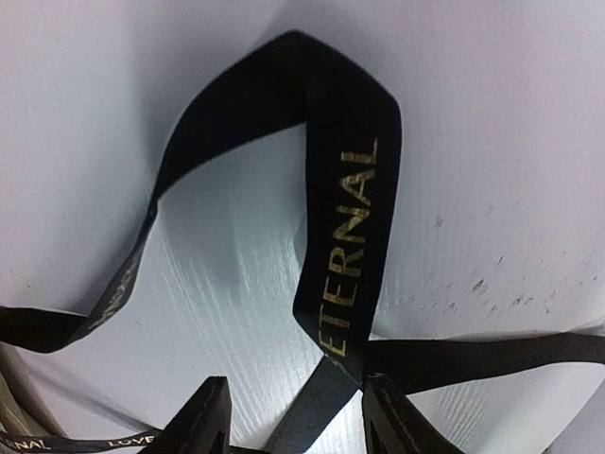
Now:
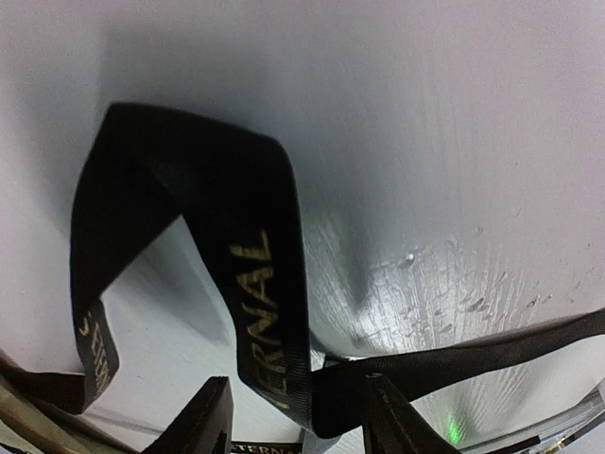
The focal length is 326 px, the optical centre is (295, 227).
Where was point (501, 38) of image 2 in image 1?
[518, 76]
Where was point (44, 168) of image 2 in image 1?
[186, 64]
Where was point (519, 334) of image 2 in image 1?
[502, 336]
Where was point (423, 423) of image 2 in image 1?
on the gripper
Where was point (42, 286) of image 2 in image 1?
[96, 184]
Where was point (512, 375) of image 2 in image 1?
[487, 393]
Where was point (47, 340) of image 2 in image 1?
[53, 261]
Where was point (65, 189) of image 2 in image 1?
[196, 87]
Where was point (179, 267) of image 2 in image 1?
[262, 184]
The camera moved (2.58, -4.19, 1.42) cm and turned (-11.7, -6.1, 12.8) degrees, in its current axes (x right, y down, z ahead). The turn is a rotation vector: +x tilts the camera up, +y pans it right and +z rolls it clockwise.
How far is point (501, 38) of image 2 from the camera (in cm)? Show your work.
Same point in image 1: (518, 76)
Lens distortion: too large to triangulate
Depth ≈ 4.4 cm
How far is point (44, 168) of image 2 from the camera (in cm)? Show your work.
Same point in image 1: (186, 64)
Lens distortion: too large to triangulate
Depth ≈ 6.2 cm
